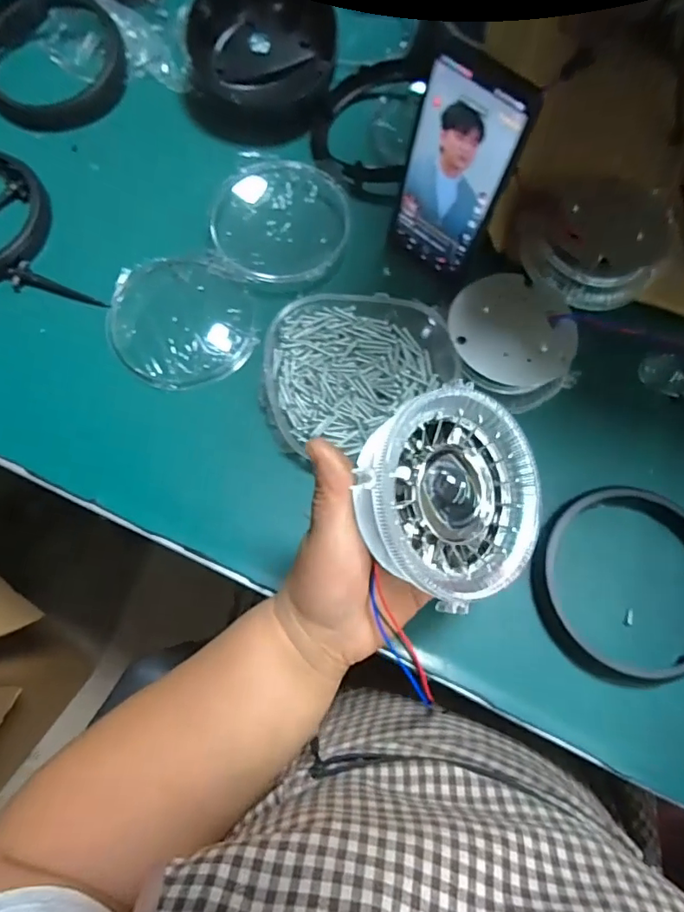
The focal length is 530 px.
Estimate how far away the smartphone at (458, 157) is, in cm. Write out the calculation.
Edges: (498, 62), (414, 258)
True size across the line of sight ≈ 15.7 cm
Size in the image = √((498 − 414)² + (258 − 62)²) = 213 px
Distance = focal length × true size ÷ size in the image = 530 × 15.7 ÷ 213 = 39.1 cm
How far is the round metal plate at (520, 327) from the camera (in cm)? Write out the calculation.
Edges: (447, 330), (578, 331)
True size across the line of sight ≈ 10.1 cm
Size in the image = √((578 − 447)² + (331 − 330)²) = 131 px
Distance = focal length × true size ÷ size in the image = 530 × 10.1 ÷ 131 = 40.9 cm
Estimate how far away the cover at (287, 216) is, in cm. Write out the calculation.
Edges: (209, 224), (349, 224)
True size across the line of sight ≈ 12.4 cm
Size in the image = 349 − 209 = 140 px
Distance = focal length × true size ÷ size in the image = 530 × 12.4 ÷ 140 = 46.9 cm
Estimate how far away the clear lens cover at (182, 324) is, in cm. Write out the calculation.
Edges: (106, 326), (257, 326)
True size across the line of sight ≈ 12.6 cm
Size in the image = 257 − 106 = 151 px
Distance = focal length × true size ÷ size in the image = 530 × 12.6 ÷ 151 = 44.2 cm
